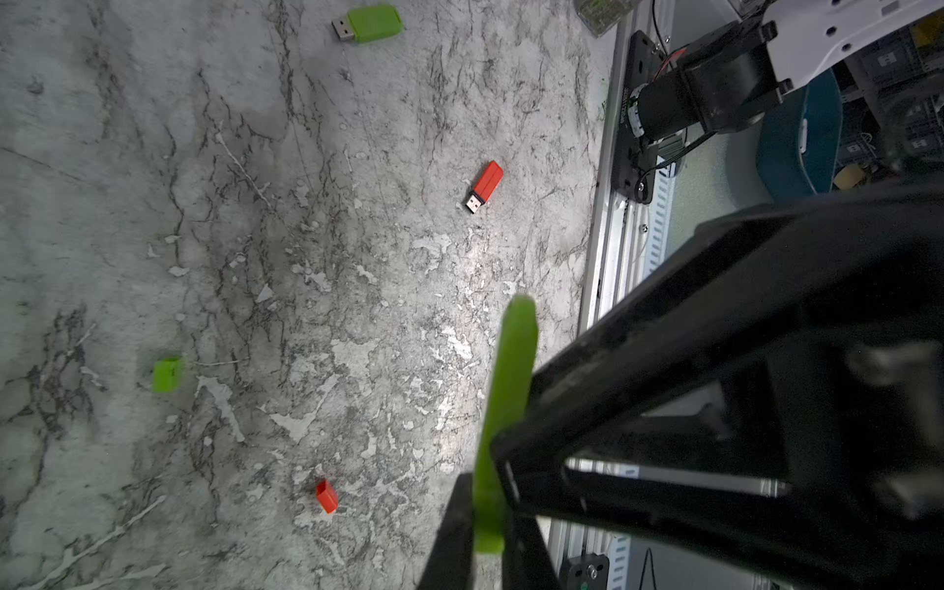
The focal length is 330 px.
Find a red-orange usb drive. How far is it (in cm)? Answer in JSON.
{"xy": [493, 173], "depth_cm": 30.8}
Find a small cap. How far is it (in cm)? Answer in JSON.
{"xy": [326, 492], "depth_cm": 23.9}
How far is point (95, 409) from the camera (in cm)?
18.7
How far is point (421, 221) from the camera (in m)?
0.281
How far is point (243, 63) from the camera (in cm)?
21.9
